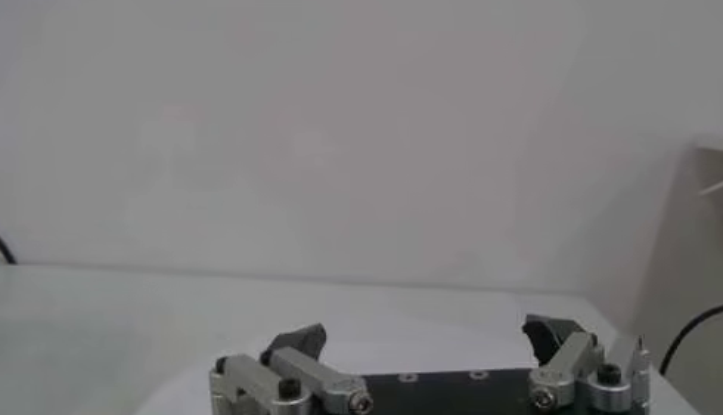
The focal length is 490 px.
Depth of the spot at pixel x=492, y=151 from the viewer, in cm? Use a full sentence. Along the camera's viewing axis, the spot at pixel x=492, y=151 is 58.3 centimetres out.
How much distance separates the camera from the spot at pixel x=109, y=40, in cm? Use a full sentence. The z-distance from the camera to the spot at pixel x=109, y=40 is 57.8 centimetres.
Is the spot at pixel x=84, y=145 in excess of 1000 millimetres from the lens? No
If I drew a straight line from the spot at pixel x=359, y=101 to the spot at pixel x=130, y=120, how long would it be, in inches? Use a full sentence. The straight-line distance between the spot at pixel x=359, y=101 and the spot at pixel x=130, y=120 is 10.7 inches.
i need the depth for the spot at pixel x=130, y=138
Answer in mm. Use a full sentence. In this image, the depth of the spot at pixel x=130, y=138 is roughly 604 millimetres.
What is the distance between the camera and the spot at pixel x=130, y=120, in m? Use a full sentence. From the viewpoint of this photo, the spot at pixel x=130, y=120 is 0.598 metres away.
